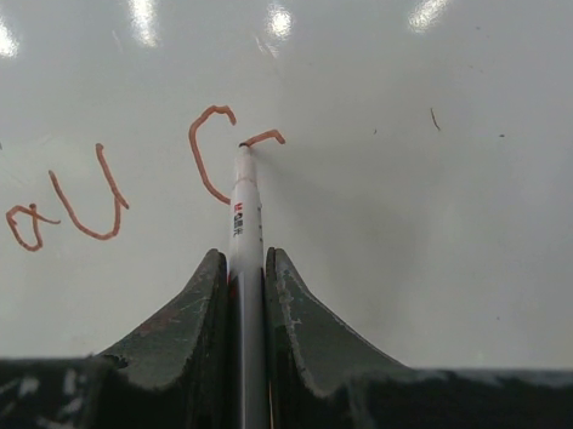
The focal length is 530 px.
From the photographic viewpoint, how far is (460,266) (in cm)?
22.1

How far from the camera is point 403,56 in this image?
18.3 cm

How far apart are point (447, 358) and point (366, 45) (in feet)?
0.482

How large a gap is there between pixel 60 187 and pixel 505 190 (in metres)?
0.183

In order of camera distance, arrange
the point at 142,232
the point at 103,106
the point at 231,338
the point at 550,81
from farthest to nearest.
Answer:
the point at 142,232
the point at 103,106
the point at 550,81
the point at 231,338

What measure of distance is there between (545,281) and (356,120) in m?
0.105

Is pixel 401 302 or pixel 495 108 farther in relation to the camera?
pixel 401 302

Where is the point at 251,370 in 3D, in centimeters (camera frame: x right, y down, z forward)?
(-0.7, 2.9, 9.9)

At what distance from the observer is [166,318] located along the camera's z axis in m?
0.094

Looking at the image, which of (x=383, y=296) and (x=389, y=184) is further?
(x=383, y=296)

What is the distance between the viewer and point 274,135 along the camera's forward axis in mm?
202

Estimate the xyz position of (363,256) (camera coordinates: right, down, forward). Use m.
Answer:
(0.032, 0.017, 0.224)

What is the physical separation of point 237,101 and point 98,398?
173 millimetres

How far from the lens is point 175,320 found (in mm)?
93

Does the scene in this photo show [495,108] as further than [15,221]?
No

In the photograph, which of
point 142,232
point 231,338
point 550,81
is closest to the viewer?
point 231,338

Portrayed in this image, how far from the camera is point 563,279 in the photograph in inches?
8.61

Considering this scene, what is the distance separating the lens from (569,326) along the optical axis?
0.230 m

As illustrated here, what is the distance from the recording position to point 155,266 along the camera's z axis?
0.237m

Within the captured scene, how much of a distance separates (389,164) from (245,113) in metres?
0.058

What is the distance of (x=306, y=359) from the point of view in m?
0.076

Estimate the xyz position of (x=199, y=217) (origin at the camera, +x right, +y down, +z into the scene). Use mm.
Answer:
(-37, 1, 223)

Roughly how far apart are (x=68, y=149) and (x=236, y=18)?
90 mm
